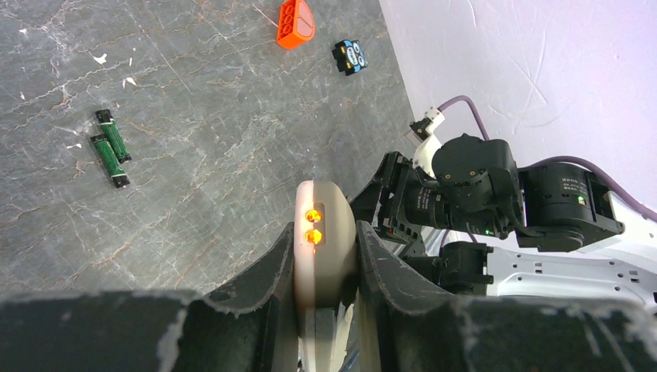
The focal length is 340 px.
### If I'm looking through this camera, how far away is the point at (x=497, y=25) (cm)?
65.0 centimeters

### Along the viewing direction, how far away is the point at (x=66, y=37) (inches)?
9.9 inches

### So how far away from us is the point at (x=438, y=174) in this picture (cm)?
32.0 centimeters

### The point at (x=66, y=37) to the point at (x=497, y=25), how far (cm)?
69.0 centimeters

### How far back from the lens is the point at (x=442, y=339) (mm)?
41 millimeters

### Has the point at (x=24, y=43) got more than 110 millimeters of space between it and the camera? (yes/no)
Yes

